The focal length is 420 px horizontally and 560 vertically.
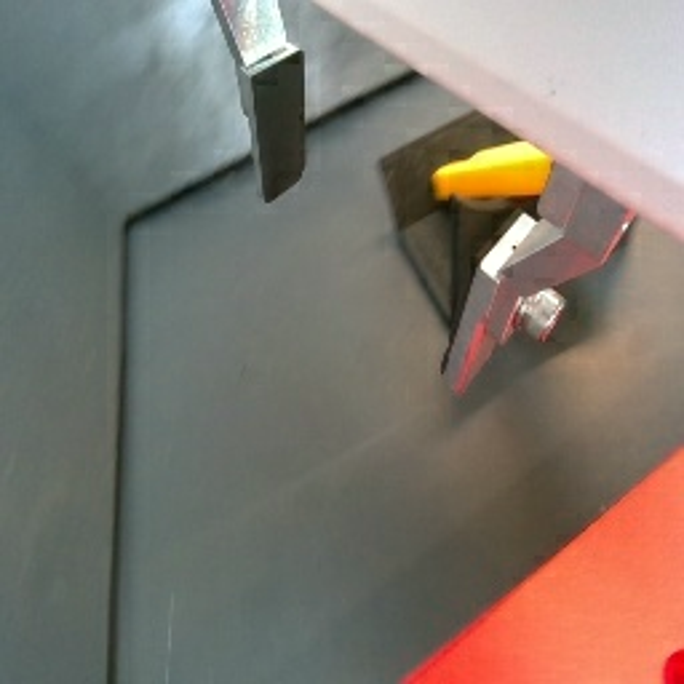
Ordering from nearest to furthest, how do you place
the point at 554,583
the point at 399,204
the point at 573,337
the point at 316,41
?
the point at 554,583 < the point at 573,337 < the point at 399,204 < the point at 316,41

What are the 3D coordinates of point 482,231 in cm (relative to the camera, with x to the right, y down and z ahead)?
(7.2, -4.2, 20.4)

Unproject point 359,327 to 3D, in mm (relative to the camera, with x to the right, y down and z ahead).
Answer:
(16, -8, 267)

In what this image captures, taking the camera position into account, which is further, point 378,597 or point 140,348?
point 140,348

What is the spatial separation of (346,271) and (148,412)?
14.9 cm

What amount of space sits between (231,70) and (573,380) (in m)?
0.34

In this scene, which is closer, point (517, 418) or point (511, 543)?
point (511, 543)

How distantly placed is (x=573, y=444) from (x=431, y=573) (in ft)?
0.28

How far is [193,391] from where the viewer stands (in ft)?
0.89

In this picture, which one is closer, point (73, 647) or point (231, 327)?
point (73, 647)

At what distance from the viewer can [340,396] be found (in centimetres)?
24.5

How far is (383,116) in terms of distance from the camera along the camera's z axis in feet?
1.25

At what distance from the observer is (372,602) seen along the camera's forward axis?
188mm

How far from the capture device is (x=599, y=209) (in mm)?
86

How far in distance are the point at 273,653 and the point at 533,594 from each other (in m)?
0.11

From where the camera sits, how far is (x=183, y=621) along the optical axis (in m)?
0.20

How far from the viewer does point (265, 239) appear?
13.03 inches

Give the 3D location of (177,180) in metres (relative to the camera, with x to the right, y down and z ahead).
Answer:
(-0.142, -0.112, 0.377)

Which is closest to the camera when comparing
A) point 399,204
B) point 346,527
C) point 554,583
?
point 554,583

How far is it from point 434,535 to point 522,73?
165mm

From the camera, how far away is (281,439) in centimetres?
23.9

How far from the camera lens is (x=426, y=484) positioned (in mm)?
208

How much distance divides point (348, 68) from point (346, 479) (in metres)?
0.30
